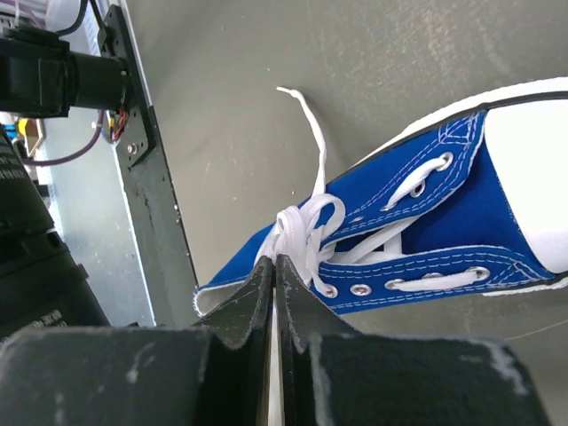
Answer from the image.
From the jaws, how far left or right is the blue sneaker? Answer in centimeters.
7.9 centimetres right
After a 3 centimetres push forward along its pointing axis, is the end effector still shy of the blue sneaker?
No
